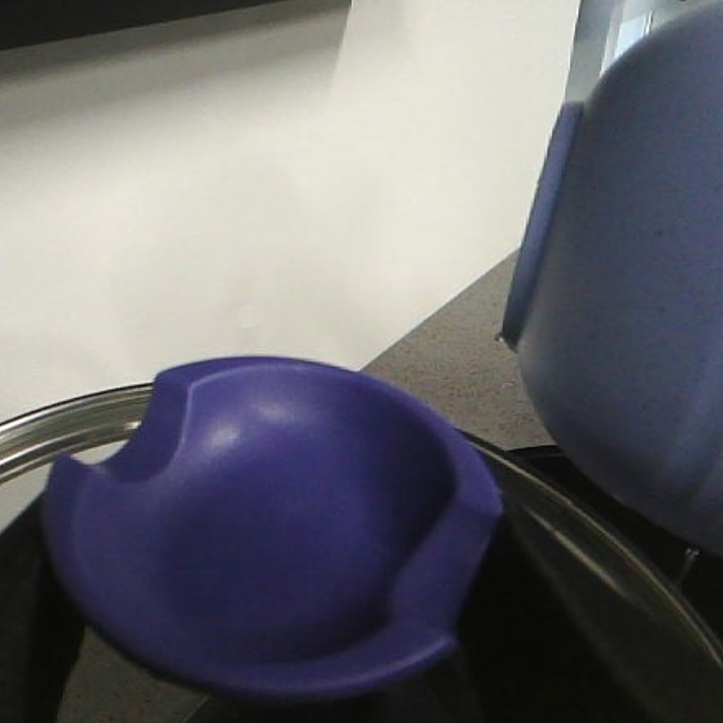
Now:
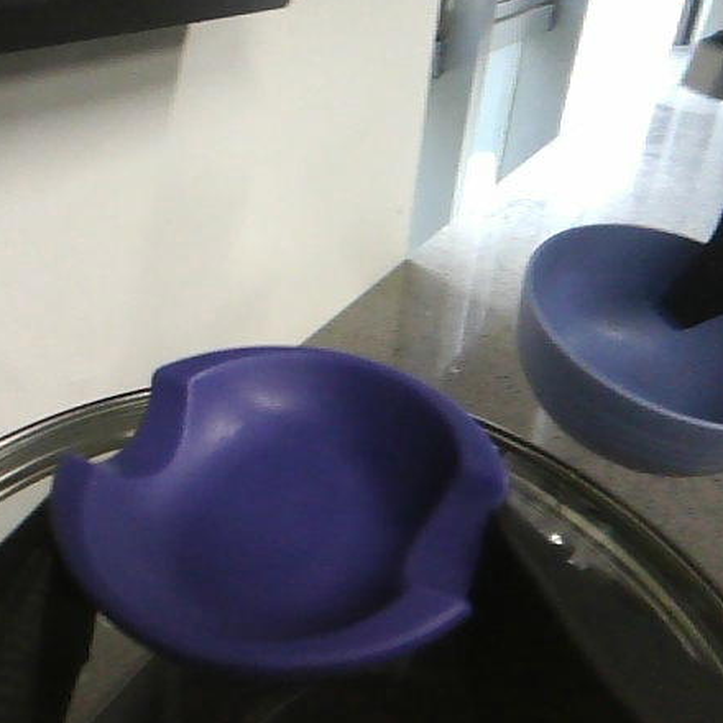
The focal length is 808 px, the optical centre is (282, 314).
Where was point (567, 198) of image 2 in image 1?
hidden
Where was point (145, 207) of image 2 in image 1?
[306, 168]
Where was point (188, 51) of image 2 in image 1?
[352, 16]
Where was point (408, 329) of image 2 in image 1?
hidden
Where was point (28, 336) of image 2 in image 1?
[203, 285]
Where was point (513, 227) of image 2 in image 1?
hidden
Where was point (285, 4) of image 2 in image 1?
out of view
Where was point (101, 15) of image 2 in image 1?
out of view
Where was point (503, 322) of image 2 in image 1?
hidden
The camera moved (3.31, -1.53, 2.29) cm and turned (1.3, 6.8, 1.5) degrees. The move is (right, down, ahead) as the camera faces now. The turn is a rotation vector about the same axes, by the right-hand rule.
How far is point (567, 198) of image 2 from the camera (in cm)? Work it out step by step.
In image 1: hidden, so can't triangulate
Depth by eye ≈ 107.4 cm
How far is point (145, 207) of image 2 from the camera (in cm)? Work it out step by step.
In image 1: (306, 168)
Lens distortion: small
With the camera's turn undone = (306, 168) rotated by (-1.3, -6.8, -1.5) degrees = (206, 187)
Shift in x = 206 - 145 = 61 px
Pixels from centre = 206 - 282 = -76 px
Depth = (focal length · move right - pixels from centre · move ahead) / shift = (808 · 3.31 - (-76) · 2.29) / 61 = (2674.48 - (-174.04)) / 61 = 2848.52 / 61 = 46.7 cm
